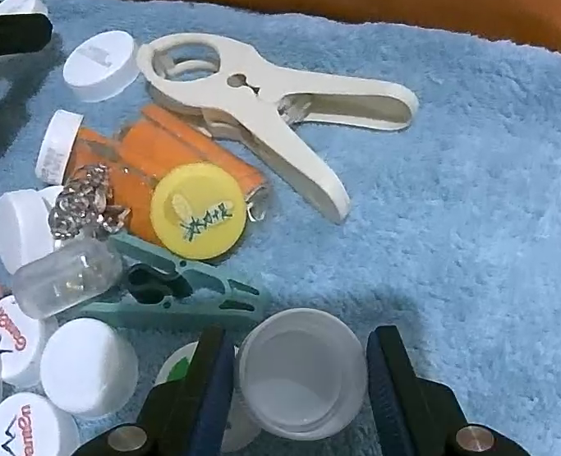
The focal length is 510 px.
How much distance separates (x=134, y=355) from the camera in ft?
0.49

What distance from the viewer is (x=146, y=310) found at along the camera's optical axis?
14.6cm

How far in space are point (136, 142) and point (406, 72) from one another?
105 millimetres

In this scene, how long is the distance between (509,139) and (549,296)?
5.9cm

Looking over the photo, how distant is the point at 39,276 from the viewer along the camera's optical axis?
139mm

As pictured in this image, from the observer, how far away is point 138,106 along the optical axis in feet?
0.69

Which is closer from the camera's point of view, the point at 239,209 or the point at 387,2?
the point at 239,209

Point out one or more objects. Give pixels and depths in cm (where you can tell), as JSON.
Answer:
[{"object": "white cap", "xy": [301, 384], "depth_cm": 11.4}, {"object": "yellow lid", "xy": [196, 211], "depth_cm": 14.9}, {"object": "cream clip", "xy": [269, 108], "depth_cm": 17.1}, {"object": "teal clothespin", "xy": [186, 293], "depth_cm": 14.9}, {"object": "small clear bottle", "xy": [67, 277]}, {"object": "metal chain", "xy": [84, 207]}]

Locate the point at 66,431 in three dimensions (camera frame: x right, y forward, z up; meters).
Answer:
(-0.066, 0.136, -0.062)

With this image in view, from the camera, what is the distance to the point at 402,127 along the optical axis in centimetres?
17.4

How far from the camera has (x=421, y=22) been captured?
18.7cm

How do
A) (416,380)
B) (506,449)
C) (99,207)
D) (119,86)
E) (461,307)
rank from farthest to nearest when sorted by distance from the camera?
(119,86)
(99,207)
(461,307)
(416,380)
(506,449)

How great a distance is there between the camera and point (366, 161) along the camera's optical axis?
0.17m

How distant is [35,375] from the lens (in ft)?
0.49

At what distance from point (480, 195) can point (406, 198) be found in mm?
25

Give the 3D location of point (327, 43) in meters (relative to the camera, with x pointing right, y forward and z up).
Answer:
(0.019, 0.197, 0.075)

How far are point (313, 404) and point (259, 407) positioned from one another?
13 millimetres

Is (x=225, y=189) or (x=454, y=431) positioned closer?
(x=454, y=431)
